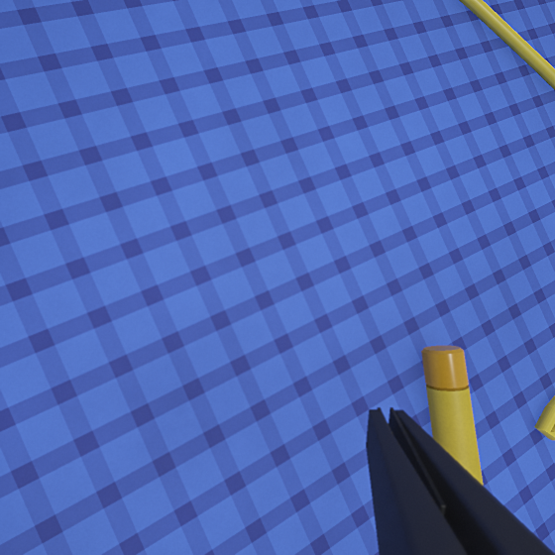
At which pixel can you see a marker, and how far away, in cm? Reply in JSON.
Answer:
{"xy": [451, 405], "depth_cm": 10.4}

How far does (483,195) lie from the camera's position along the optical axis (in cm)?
13.3

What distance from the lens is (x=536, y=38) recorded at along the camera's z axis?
15.2 cm

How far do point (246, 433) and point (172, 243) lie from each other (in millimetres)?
66

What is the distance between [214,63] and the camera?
11.0cm

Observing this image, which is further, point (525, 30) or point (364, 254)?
point (525, 30)

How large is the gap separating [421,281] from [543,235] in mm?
69

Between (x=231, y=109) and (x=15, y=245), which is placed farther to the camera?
(x=231, y=109)

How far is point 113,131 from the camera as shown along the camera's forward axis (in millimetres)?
99

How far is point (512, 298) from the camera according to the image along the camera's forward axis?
13.1 cm

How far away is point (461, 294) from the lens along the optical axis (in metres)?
0.124

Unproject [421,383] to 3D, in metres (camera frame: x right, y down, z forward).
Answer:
(0.054, 0.040, 0.116)

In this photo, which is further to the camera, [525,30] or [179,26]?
[525,30]

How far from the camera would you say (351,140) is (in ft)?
0.394

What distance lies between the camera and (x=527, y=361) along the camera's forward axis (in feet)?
0.422

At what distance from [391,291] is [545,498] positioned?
0.343 ft

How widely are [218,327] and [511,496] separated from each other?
13.1cm

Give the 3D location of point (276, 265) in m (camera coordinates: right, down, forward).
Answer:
(-0.001, -0.004, 0.107)
